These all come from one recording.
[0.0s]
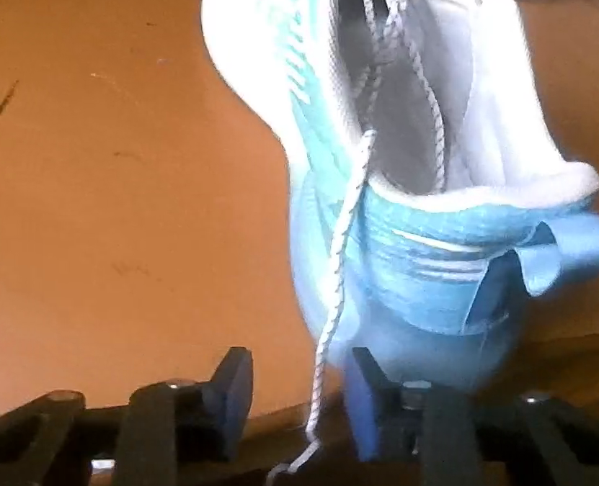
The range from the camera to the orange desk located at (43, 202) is 8.6 in.
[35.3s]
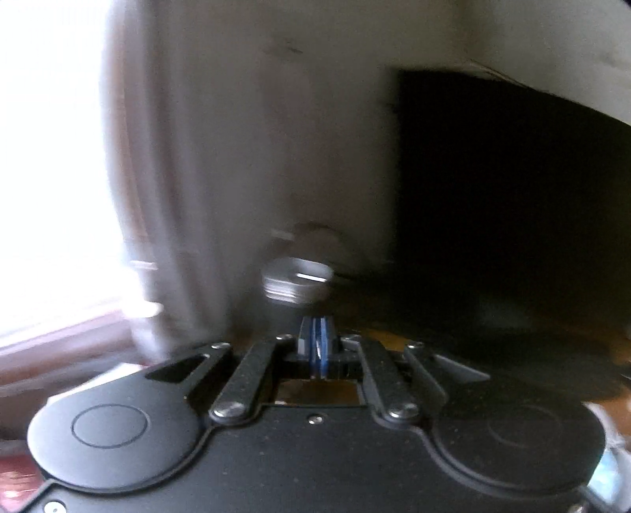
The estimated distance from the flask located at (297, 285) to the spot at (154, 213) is 9.6 in.
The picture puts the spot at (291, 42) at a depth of 15.0 in.
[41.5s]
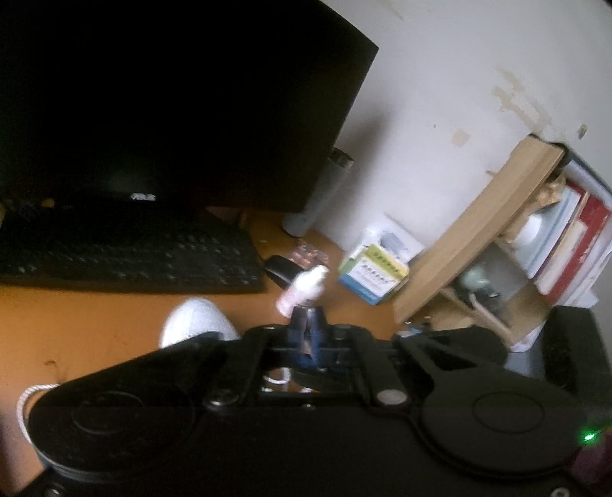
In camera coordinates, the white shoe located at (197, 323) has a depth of 11.8 in.
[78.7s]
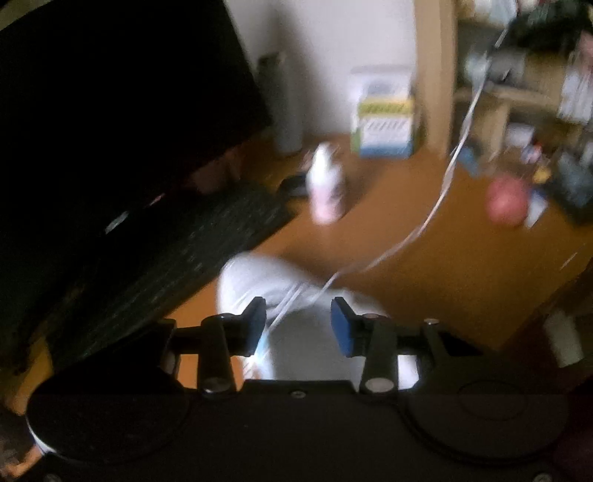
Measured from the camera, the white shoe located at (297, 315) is 8.4 in away.
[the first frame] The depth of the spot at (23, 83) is 9.7 in.
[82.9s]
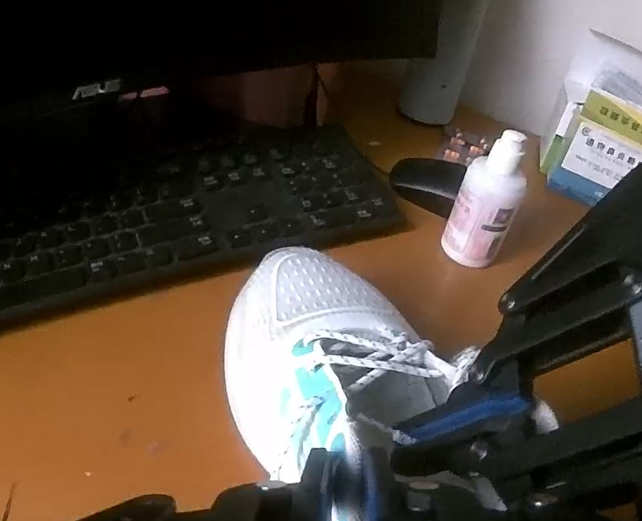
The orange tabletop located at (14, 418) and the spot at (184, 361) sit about 4.1 in from each other.
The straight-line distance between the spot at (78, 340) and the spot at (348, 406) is 7.7 in.
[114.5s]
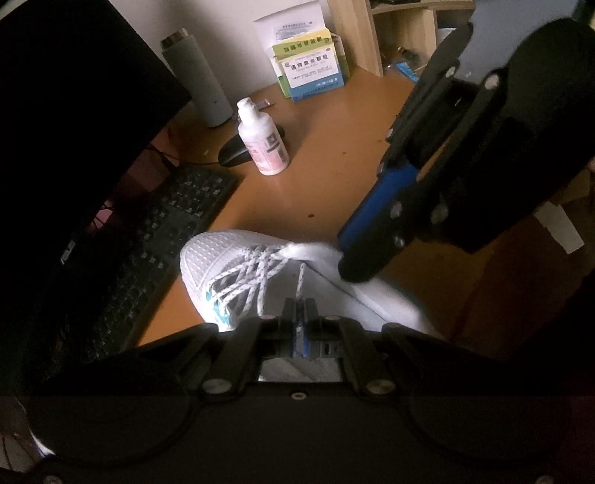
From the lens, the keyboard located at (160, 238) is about 13.1 in away.
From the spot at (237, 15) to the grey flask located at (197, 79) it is 6.7 in.
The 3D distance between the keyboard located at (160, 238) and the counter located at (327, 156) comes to 9.7 in.
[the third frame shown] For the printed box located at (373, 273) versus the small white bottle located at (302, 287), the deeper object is the printed box.
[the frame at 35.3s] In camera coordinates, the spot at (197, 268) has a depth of 17.7 in.
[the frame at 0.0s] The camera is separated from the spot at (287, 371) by 8.2 in.
